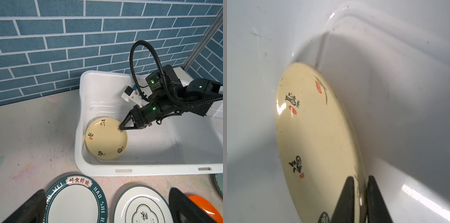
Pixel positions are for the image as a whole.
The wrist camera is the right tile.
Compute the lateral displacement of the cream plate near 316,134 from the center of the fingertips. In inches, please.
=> 1.4 left
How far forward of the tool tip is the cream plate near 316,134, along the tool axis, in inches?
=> 1.9
